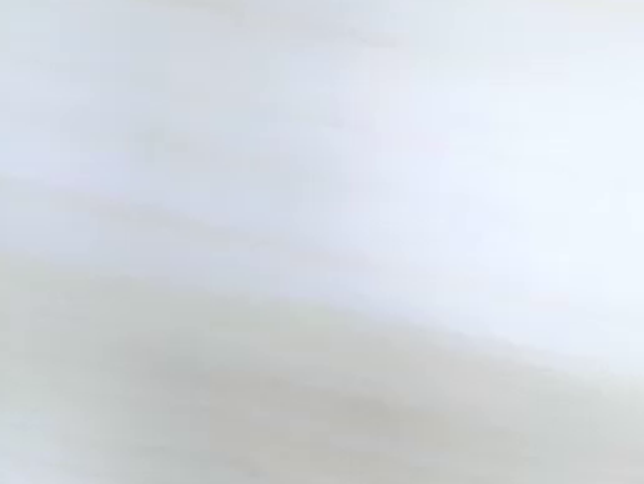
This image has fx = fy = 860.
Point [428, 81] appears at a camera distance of 12.5 cm.
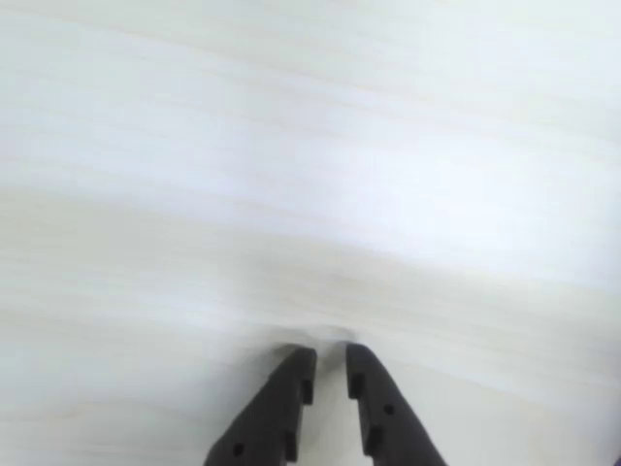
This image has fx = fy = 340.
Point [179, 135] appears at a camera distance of 11.8 cm.
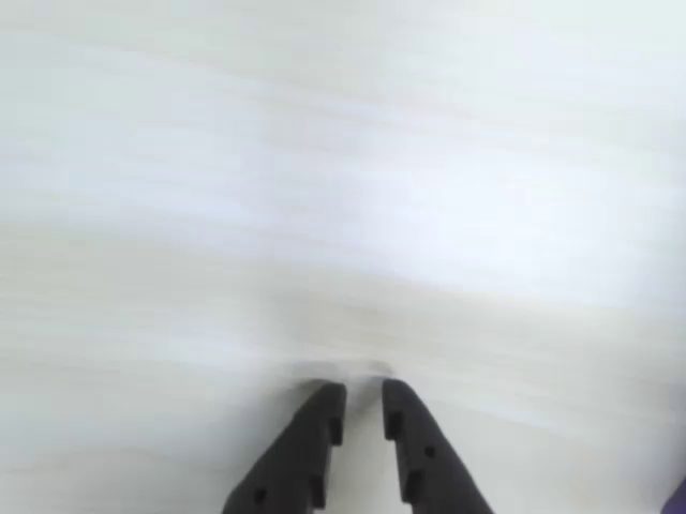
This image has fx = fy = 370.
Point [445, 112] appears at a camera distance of 12.0 cm.
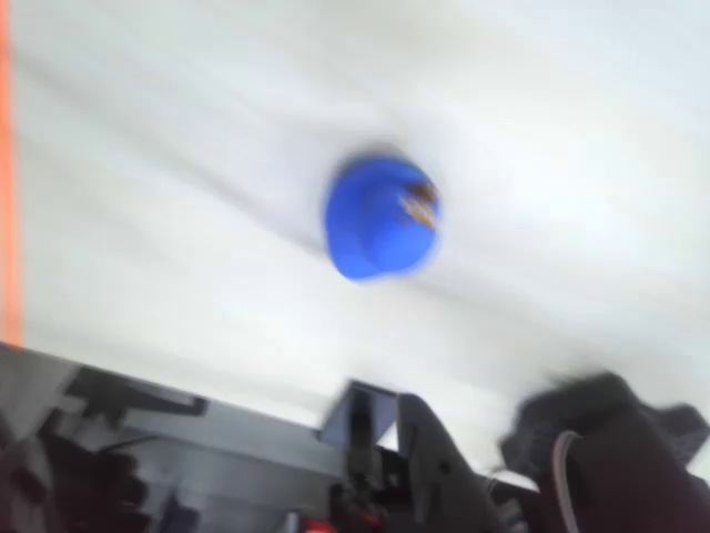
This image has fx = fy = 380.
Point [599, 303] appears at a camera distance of 20.1 cm.
